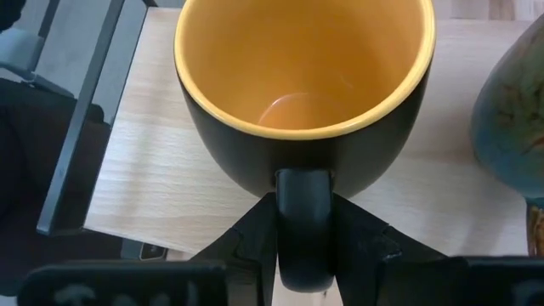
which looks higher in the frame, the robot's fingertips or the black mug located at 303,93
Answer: the black mug located at 303,93
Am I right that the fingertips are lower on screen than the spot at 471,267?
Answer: no
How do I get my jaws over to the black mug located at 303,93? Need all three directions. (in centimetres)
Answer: right by 0.7 / up by 3.2 / forward by 6.3
